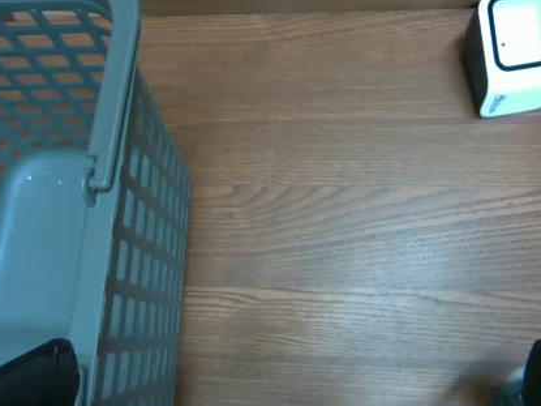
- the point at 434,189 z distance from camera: 0.491 meters
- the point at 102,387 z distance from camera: 0.090 meters
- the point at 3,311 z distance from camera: 0.502 meters
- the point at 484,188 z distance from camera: 0.484 meters
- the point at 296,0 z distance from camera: 0.580 meters
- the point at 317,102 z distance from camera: 0.547 meters
